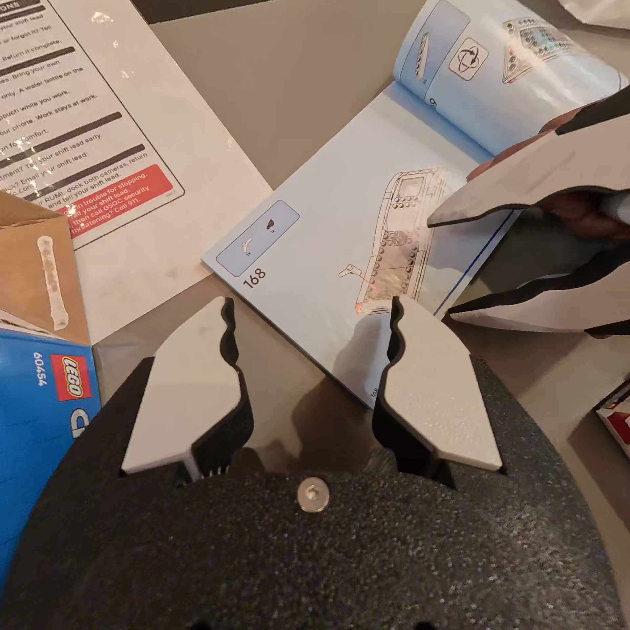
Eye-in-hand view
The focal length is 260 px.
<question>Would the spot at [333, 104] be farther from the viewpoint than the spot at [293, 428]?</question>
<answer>yes</answer>
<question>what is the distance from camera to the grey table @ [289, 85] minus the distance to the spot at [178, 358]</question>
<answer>3.9 inches.</answer>
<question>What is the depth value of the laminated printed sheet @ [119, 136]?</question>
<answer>Approximately 6.4 inches.</answer>
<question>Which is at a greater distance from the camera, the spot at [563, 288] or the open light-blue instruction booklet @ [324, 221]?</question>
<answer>The open light-blue instruction booklet @ [324, 221] lies farther out.</answer>
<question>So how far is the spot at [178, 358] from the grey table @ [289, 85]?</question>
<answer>I get 8.0 inches.</answer>
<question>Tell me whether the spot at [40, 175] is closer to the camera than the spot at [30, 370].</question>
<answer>no</answer>
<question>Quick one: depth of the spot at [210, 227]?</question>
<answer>I'd say 6.2 inches.</answer>
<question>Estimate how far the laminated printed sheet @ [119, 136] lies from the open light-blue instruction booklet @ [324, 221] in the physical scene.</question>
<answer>Straight line: 5.4 inches.</answer>
